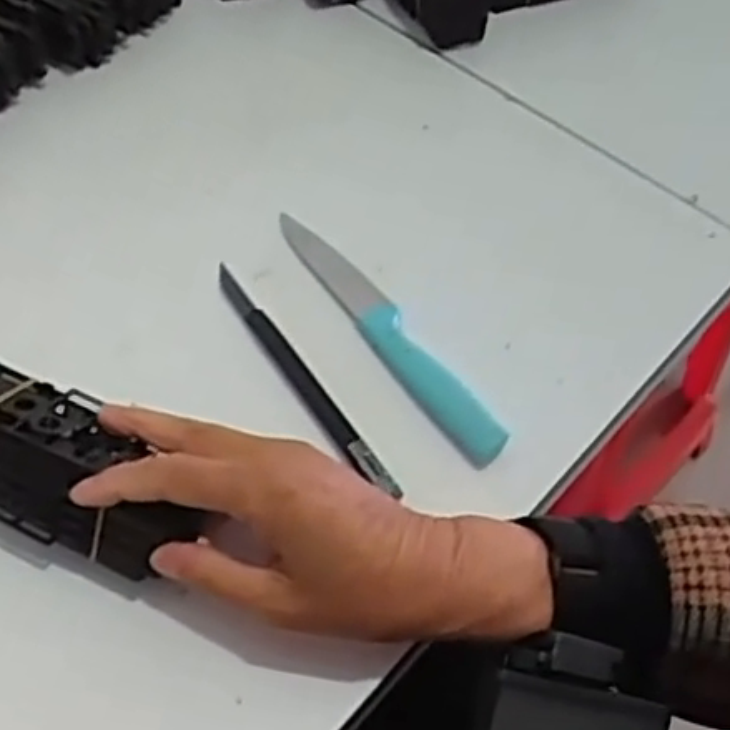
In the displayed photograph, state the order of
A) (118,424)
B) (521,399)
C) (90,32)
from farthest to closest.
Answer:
(521,399) → (90,32) → (118,424)

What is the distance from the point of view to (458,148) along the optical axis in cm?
64.4

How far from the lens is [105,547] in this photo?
0.418 m

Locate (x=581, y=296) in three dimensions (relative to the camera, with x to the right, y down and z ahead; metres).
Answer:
(0.172, -0.054, 0.790)

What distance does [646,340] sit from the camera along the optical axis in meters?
0.839

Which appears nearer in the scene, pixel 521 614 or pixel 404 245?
pixel 521 614

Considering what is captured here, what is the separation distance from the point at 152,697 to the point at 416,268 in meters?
0.357

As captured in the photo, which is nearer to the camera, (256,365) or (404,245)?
(256,365)

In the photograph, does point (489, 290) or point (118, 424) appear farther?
point (489, 290)

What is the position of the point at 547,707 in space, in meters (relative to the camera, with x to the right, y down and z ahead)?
(0.068, 0.128, 0.375)

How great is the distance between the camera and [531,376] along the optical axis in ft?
2.727

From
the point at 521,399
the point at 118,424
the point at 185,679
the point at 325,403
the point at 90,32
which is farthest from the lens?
the point at 521,399

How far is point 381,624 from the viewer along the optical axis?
1.248 ft

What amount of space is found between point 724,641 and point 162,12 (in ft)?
1.680

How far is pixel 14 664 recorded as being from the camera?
0.524 metres

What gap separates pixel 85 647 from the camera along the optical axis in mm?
534

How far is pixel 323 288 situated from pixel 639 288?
1.203 ft

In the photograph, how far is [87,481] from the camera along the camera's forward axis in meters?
0.400

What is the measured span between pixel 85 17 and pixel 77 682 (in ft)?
1.260

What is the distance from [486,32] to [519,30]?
0.053 meters

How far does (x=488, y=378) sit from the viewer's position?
835 millimetres

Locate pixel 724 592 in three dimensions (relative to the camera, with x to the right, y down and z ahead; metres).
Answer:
(0.139, 0.088, 0.388)

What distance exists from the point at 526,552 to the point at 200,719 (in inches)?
9.56
